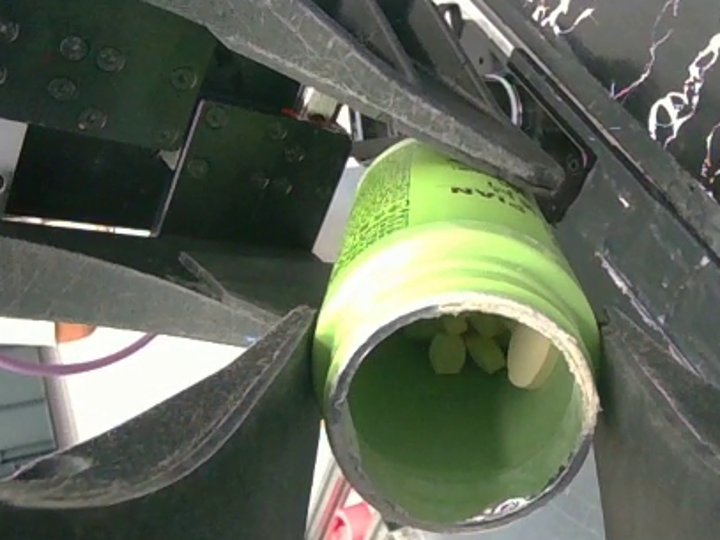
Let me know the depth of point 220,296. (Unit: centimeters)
approx. 19 cm
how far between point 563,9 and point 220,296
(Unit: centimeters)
approx. 44 cm
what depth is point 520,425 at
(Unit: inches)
approx. 5 in
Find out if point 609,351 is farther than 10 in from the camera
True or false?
false
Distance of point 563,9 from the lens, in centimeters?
approx. 54 cm
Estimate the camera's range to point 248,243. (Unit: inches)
approx. 9 in
